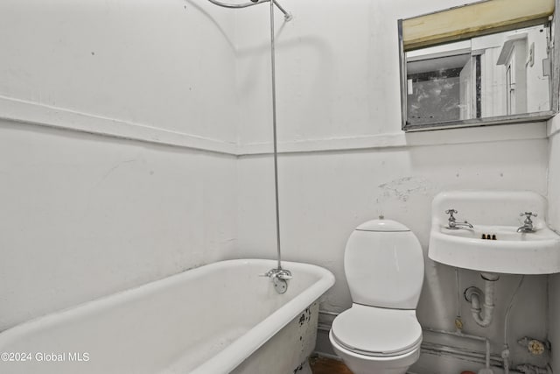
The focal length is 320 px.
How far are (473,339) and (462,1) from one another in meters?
1.59

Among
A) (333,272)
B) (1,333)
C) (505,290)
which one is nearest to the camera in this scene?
(1,333)

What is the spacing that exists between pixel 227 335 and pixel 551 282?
150cm

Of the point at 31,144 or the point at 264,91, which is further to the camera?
the point at 264,91

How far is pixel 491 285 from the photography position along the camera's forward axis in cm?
135

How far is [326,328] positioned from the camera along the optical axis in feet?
5.86

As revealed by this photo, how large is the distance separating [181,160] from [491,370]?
1.75m

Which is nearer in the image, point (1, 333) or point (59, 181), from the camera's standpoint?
point (1, 333)

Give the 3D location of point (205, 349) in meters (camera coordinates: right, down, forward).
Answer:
(-0.36, 0.77, 1.52)

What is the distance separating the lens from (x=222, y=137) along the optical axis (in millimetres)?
1939

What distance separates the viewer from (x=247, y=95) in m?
2.05

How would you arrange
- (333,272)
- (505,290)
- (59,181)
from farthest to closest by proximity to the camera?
(333,272) > (505,290) > (59,181)

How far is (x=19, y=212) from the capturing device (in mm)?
1015

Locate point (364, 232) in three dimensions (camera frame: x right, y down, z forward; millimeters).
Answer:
(421, 227, 1580)

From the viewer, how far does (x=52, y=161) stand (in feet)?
3.61

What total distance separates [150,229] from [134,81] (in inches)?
25.9

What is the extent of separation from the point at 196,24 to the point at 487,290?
6.37 ft

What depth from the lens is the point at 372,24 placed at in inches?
66.2

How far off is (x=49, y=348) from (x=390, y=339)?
1138 mm

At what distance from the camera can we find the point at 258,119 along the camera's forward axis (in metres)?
2.01

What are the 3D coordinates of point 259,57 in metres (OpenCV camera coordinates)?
(-0.13, -0.82, 2.01)

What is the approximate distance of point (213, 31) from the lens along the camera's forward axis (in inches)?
74.0

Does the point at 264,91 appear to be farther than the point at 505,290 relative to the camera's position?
Yes
